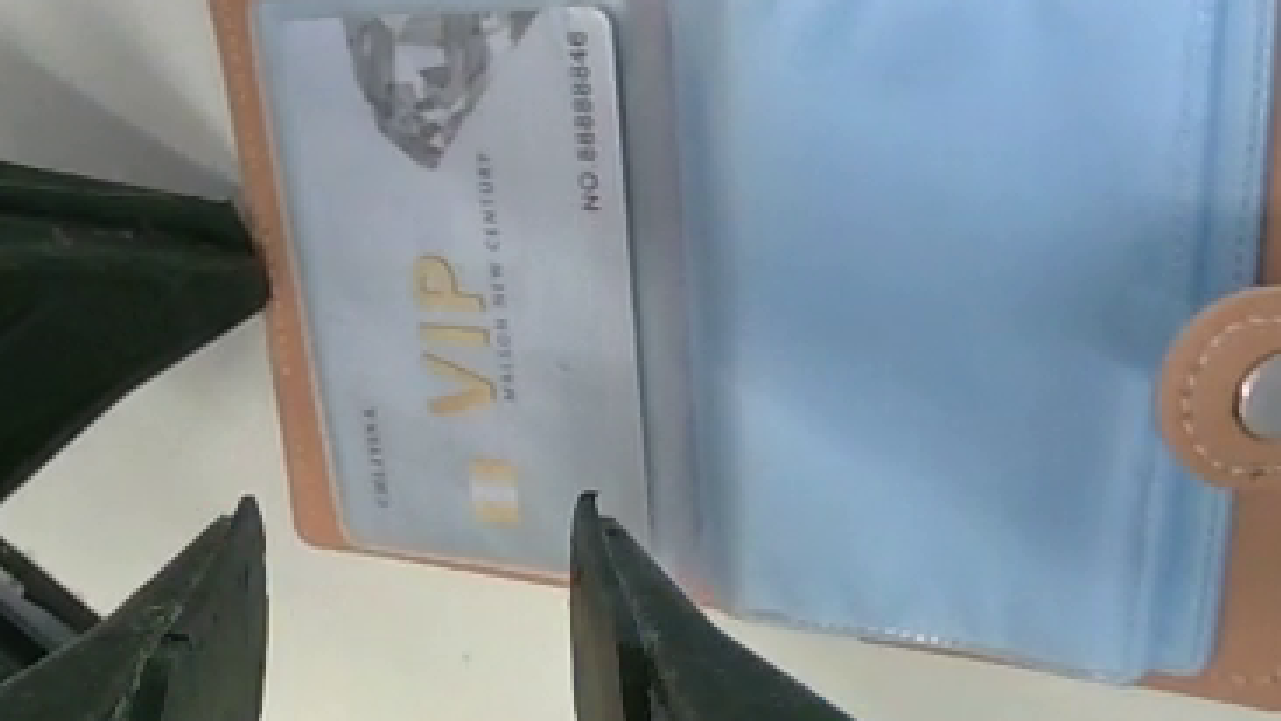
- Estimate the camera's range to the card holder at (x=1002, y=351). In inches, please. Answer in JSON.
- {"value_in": 6.8}
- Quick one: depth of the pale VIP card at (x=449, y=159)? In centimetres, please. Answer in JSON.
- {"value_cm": 20.1}
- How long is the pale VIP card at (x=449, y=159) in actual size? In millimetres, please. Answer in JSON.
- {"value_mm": 87}
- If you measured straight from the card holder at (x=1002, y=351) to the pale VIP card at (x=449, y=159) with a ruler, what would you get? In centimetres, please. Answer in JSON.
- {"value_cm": 8.1}
